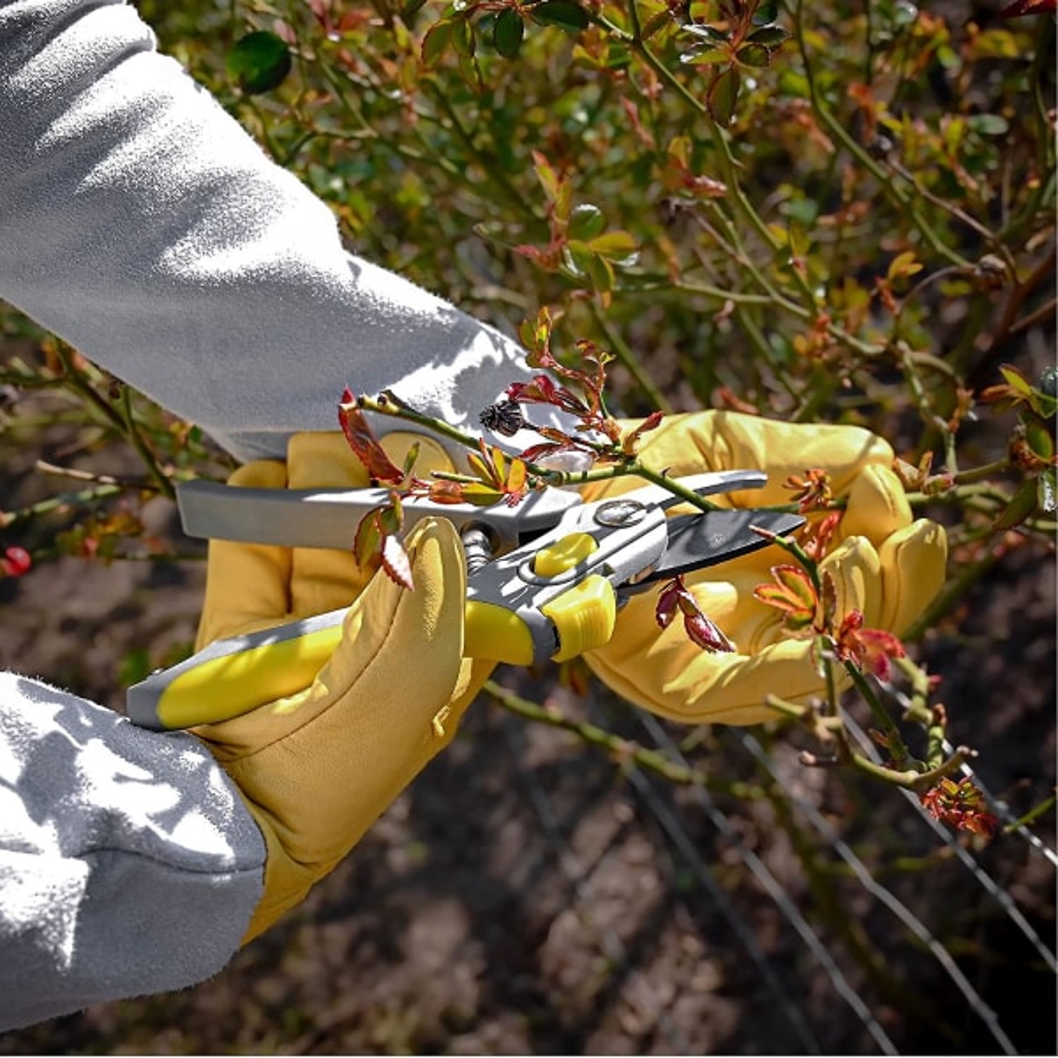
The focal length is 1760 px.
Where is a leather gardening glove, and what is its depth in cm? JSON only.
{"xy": [355, 692], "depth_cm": 49.7}
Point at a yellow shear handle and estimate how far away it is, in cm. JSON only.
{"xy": [321, 635], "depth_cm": 51.9}
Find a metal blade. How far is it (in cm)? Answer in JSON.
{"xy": [713, 540], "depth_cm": 56.1}
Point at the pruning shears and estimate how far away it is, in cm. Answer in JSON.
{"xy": [508, 575], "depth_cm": 53.7}
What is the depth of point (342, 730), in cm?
50.0
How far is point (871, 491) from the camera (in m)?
0.580
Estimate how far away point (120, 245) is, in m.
0.553
